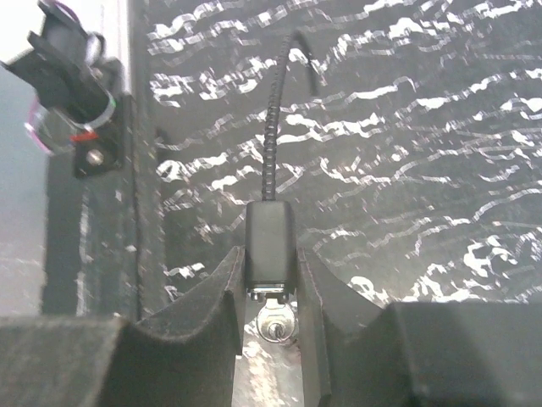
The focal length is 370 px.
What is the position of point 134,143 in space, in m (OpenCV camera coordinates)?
(-0.184, -0.080, 0.498)

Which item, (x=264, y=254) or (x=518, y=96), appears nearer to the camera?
(x=264, y=254)

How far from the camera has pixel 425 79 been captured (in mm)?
441

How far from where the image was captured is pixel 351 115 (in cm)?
44.3

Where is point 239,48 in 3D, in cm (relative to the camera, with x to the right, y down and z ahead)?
(-4.5, -22.0, 52.4)

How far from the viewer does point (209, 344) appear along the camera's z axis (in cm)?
7.2

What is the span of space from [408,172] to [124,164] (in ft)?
1.167

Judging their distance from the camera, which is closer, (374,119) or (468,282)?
(468,282)

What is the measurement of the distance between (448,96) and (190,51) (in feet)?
1.184

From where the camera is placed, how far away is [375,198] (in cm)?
39.5

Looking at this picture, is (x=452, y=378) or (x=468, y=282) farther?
(x=468, y=282)

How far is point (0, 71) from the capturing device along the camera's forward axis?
61.4 centimetres

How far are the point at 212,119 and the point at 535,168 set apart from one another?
37.5 centimetres

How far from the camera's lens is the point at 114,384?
3.3cm

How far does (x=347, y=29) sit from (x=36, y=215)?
0.481 meters

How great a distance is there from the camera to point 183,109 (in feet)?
1.644

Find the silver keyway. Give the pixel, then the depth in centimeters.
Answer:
[275,326], 13.2 centimeters

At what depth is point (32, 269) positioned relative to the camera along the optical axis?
44.9cm
